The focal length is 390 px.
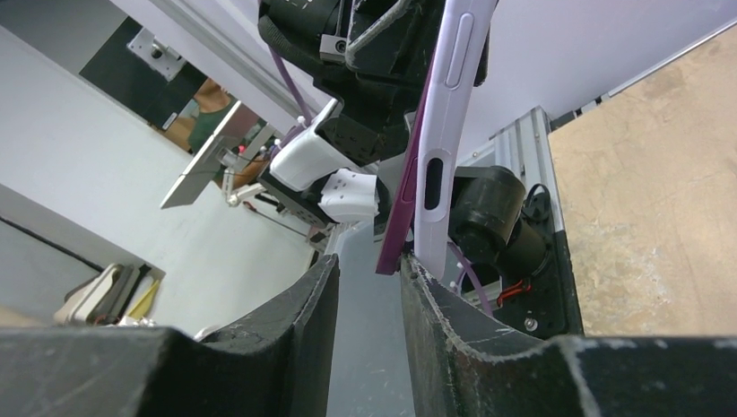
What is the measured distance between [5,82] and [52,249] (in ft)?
3.327

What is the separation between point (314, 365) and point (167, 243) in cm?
268.2

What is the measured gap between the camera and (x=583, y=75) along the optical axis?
58.2 centimetres

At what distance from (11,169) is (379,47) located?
8.946 feet

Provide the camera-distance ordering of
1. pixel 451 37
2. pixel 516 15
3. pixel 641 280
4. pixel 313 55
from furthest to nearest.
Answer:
pixel 516 15
pixel 641 280
pixel 313 55
pixel 451 37

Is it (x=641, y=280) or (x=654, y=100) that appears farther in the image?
(x=654, y=100)

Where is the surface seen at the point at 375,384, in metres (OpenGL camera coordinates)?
(0.009, -0.250, -0.548)

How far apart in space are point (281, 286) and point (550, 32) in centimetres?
258.8

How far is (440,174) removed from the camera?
0.398ft

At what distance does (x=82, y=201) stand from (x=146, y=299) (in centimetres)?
67.9

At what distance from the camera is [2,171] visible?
6.737ft

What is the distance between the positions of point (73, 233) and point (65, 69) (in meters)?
1.161

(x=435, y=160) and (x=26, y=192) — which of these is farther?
(x=26, y=192)

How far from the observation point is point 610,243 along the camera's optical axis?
1.317 feet

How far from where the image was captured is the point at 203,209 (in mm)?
2727

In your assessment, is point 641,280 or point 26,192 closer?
point 641,280

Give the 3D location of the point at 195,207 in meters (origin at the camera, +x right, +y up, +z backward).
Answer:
(-1.196, 0.006, -2.697)

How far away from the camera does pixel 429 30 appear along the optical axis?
0.165m

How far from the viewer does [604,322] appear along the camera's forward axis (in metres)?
0.359

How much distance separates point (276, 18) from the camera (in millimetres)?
250

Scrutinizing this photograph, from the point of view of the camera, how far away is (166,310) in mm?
2264

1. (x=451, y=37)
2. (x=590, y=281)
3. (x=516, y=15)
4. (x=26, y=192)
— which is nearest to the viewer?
(x=451, y=37)

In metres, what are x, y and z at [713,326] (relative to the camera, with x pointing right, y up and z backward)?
(0.266, -0.091, -0.294)
